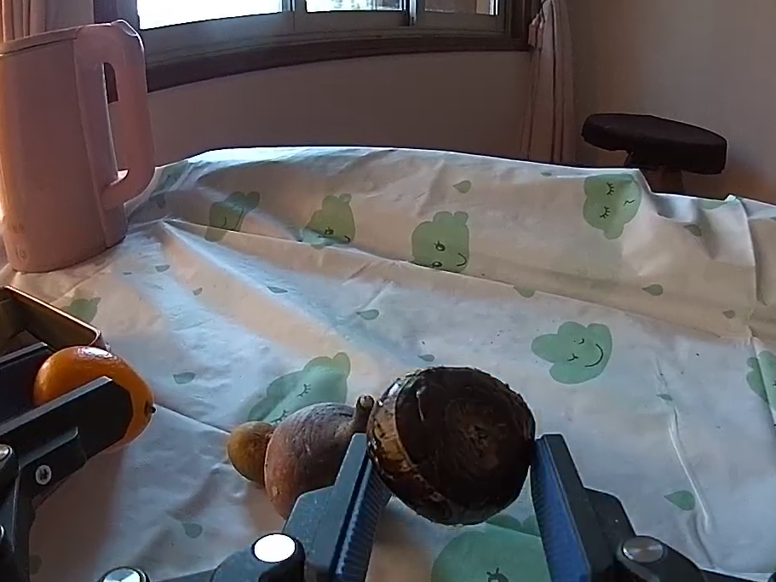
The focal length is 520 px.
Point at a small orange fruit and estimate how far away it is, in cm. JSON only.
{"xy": [75, 365], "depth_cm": 12.0}
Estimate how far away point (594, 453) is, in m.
0.215
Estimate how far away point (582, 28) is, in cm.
219.0
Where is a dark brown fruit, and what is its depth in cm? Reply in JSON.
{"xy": [449, 435], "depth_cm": 10.4}
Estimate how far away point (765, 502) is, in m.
0.181
